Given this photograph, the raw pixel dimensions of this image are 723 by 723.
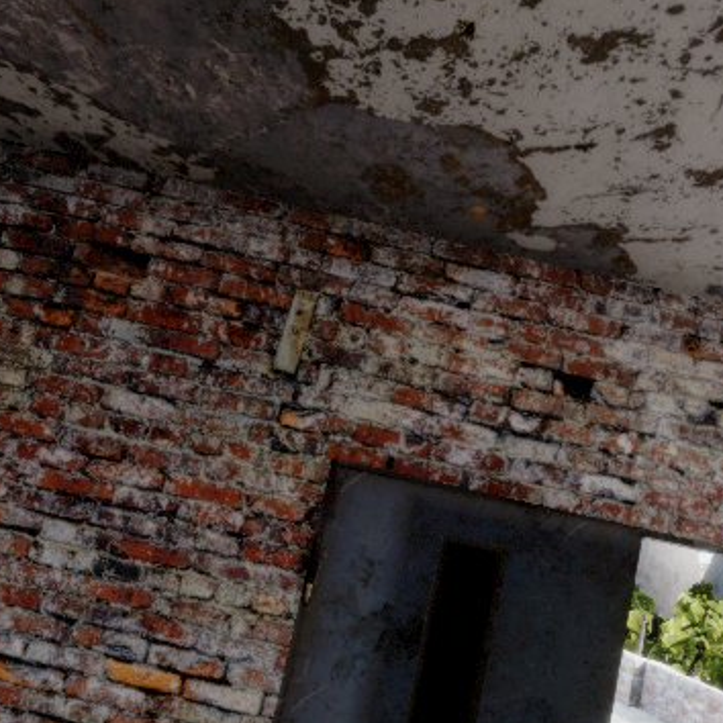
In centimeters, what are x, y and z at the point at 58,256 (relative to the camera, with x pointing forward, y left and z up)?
(272, 126, 42)

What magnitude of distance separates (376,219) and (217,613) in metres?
1.72

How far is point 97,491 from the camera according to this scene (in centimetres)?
250

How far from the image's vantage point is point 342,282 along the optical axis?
2.78 m

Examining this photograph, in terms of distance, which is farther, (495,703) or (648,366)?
(648,366)

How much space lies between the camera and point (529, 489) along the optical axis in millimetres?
2631

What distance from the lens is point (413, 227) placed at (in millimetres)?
2815

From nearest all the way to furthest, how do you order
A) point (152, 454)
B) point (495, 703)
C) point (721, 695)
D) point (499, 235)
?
point (495, 703) → point (152, 454) → point (499, 235) → point (721, 695)

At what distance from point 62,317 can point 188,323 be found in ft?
1.69

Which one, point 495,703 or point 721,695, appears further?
point 721,695

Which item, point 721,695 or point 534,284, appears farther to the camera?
point 721,695

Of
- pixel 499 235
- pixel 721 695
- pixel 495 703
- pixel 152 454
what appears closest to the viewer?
pixel 495 703

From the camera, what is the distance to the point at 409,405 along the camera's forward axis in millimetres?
2677

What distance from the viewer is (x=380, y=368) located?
2.71 m

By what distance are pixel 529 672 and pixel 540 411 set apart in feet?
3.35

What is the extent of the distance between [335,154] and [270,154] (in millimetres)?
261

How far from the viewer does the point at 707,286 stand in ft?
9.10

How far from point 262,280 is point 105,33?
101 cm

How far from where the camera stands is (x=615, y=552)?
240 cm

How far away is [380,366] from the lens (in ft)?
8.88

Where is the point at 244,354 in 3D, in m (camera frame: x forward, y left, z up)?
(2.68, 0.48, 0.02)

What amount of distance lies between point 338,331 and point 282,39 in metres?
1.11

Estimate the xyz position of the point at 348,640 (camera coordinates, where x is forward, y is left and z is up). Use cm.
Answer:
(239, 5, -108)
